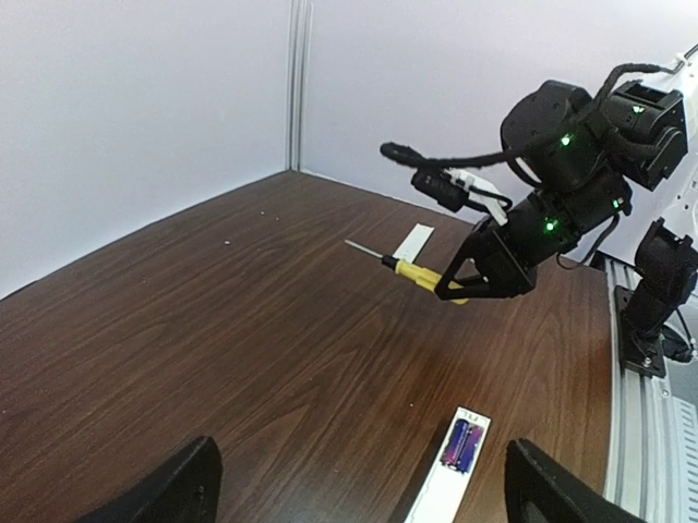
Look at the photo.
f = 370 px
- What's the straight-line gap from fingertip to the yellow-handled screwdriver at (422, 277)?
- 29.4 centimeters
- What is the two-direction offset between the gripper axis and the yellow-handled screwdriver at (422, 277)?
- 6.2 centimeters to the right / 7.3 centimeters down
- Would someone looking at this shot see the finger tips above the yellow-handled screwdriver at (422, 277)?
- no
